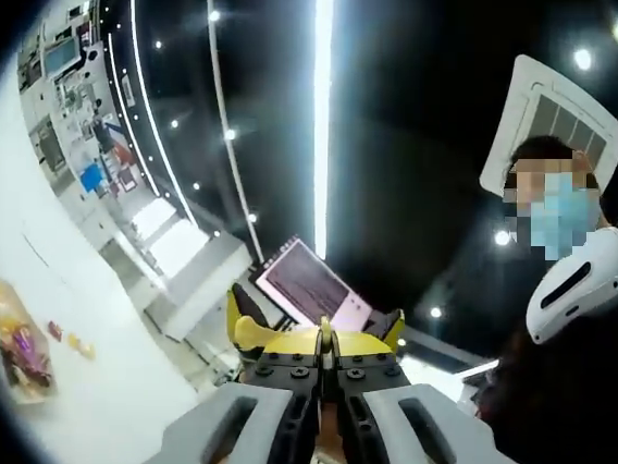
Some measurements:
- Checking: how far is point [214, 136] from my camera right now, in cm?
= 306
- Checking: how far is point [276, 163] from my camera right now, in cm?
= 279
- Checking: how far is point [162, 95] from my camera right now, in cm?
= 310
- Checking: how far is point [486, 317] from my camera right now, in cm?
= 232
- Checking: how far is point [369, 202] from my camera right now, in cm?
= 238
